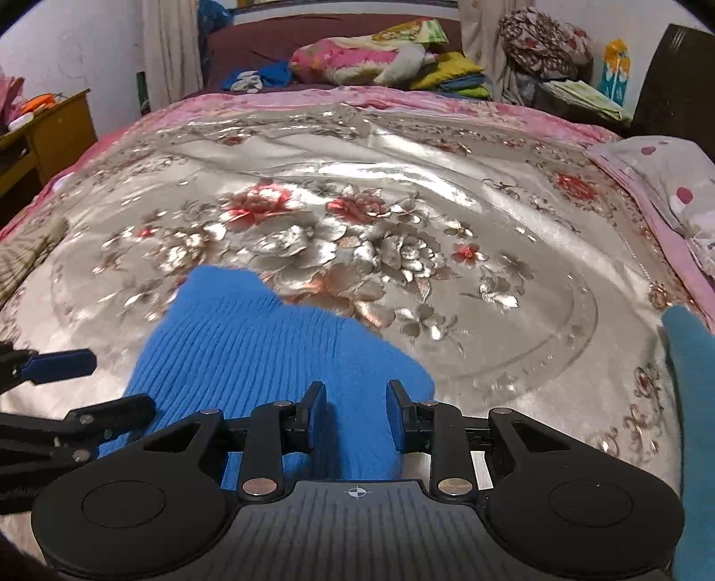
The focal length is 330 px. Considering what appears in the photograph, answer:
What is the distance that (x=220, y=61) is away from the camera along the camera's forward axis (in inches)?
62.32

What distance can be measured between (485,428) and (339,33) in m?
2.08

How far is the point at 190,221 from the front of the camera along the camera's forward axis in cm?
38.8

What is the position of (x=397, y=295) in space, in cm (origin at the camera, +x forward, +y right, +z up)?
(30.4, 3.5, 1.2)

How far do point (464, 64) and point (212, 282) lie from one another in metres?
1.71

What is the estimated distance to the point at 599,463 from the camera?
53 millimetres

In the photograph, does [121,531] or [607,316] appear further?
[607,316]

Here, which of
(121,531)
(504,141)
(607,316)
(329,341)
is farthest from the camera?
(504,141)

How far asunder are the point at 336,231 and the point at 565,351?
0.27 meters

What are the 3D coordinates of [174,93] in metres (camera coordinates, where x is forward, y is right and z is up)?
(1.588, -1.192, 1.397)

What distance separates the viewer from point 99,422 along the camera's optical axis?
0.10 metres

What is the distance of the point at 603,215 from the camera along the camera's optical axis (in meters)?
0.45

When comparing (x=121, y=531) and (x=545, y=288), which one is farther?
(x=545, y=288)

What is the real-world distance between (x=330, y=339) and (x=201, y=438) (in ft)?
0.51

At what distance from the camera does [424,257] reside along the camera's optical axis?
34.4cm

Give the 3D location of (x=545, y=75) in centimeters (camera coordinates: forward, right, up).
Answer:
(116.5, 93.5, 116.1)

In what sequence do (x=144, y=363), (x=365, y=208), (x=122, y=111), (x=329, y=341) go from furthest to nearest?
(x=122, y=111)
(x=365, y=208)
(x=329, y=341)
(x=144, y=363)

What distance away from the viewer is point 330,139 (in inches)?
21.03

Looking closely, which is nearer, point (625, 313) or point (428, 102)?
point (625, 313)

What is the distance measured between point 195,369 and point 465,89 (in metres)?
1.69

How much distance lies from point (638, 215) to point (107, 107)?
2619 mm

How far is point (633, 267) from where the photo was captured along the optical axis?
36.4 centimetres

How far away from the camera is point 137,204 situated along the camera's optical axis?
423 millimetres
